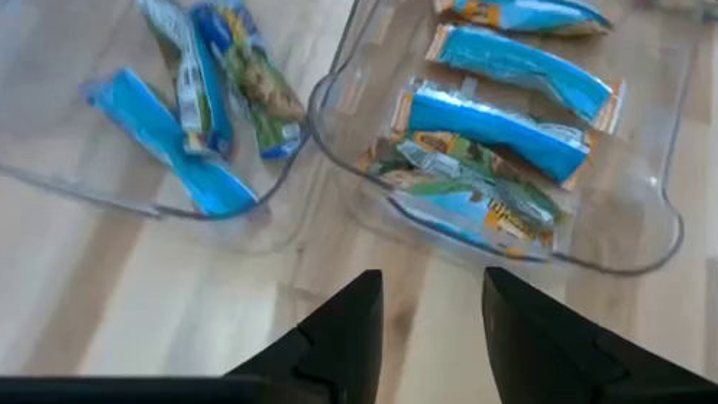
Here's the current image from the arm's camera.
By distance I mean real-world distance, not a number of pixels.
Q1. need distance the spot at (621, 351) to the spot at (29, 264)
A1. Around 32.0 cm.

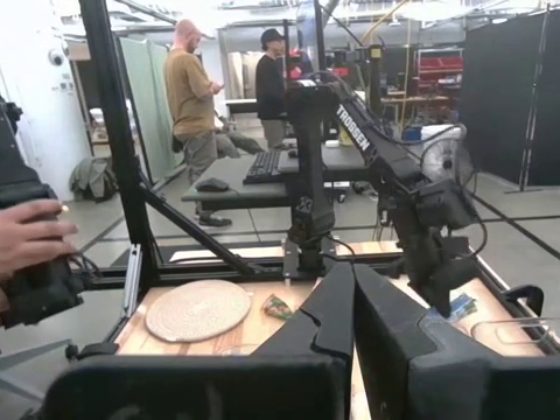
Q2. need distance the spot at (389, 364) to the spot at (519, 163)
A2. Around 431.4 cm.

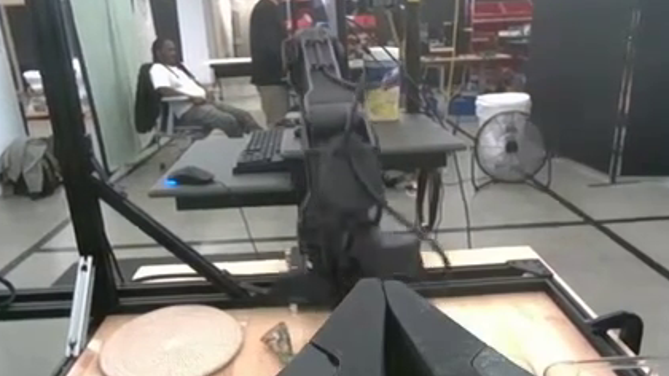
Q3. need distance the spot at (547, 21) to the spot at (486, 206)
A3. Around 190.2 cm.

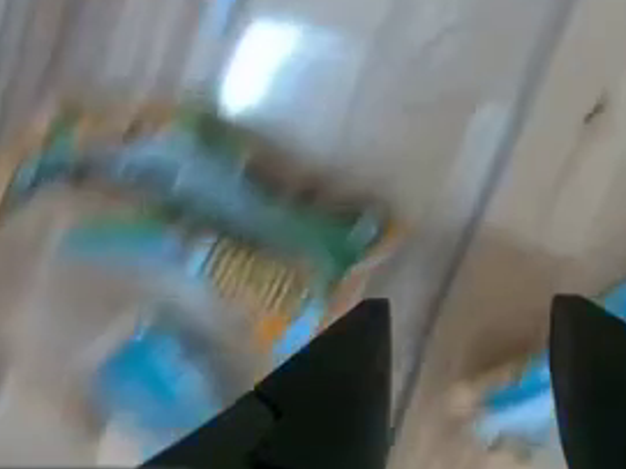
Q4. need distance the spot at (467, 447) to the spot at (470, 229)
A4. Around 7.8 cm.

